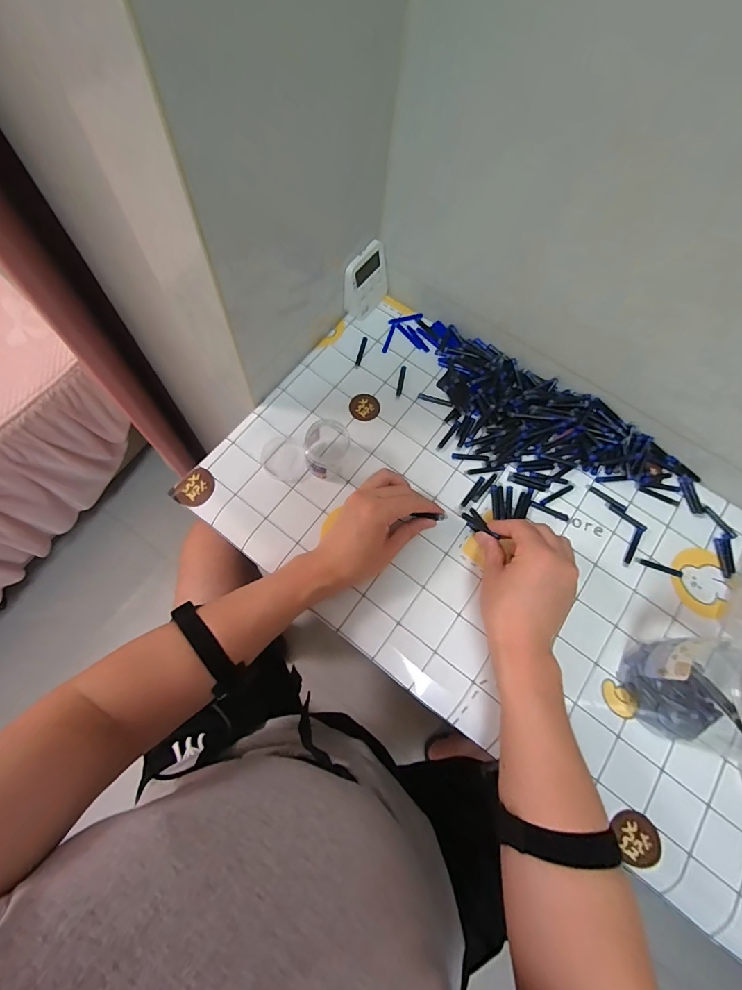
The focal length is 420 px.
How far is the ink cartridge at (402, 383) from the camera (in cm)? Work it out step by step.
Endpoints: (404, 365), (398, 397)
True size ≈ 4.3 cm
Apparent size = √((404 - 398)² + (397 - 365)²) = 33 px
Depth = focal length · true size / apparent size = 420 · 4.3 / 33 = 54.7 cm
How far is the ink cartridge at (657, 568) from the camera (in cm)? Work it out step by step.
Endpoints: (637, 559), (682, 575)
True size ≈ 5.5 cm
Apparent size = √((682 - 637)² + (575 - 559)²) = 48 px
Depth = focal length · true size / apparent size = 420 · 5.5 / 48 = 48.1 cm
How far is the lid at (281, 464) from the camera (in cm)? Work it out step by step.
Endpoints: (265, 444), (304, 474)
True size ≈ 6.0 cm
Apparent size = √((304 - 265)² + (474 - 444)²) = 49 px
Depth = focal length · true size / apparent size = 420 · 6.0 / 49 = 51.4 cm
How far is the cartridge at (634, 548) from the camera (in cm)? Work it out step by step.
Endpoints: (641, 526), (625, 565)
True size ≈ 4.9 cm
Apparent size = √((641 - 625)² + (565 - 526)²) = 42 px
Depth = focal length · true size / apparent size = 420 · 4.9 / 42 = 49.0 cm
